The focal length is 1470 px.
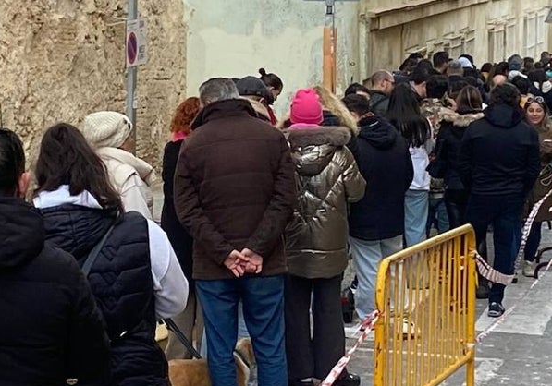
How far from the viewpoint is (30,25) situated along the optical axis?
14135mm

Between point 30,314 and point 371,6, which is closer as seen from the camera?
point 30,314

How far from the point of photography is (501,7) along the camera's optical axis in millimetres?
35123

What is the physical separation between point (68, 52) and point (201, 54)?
4.97 m

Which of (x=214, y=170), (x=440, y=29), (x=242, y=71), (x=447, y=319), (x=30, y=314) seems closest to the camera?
(x=30, y=314)

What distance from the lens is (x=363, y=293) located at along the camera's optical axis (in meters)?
10.0

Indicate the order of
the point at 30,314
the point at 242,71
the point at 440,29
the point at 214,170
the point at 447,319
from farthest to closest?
the point at 440,29, the point at 242,71, the point at 447,319, the point at 214,170, the point at 30,314

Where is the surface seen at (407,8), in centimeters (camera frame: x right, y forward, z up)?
(202, 2259, 284)

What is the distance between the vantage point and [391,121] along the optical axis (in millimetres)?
11022

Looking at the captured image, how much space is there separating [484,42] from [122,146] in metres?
27.3

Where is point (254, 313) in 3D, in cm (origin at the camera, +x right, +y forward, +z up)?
(-10, 704, -57)

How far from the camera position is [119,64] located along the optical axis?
16809 mm

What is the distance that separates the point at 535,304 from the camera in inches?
477

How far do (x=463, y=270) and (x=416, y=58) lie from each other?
33.9 feet

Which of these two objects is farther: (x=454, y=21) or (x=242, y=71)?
(x=454, y=21)

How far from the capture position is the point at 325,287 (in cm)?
822

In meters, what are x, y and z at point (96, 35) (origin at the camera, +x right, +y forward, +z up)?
(-1.96, 16.02, 1.72)

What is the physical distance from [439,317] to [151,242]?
3.18 m

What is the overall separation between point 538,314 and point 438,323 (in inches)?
153

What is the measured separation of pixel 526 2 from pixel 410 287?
108 feet

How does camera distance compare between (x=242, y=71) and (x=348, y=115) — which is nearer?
(x=348, y=115)

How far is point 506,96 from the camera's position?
1141cm

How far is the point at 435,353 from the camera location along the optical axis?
793 cm
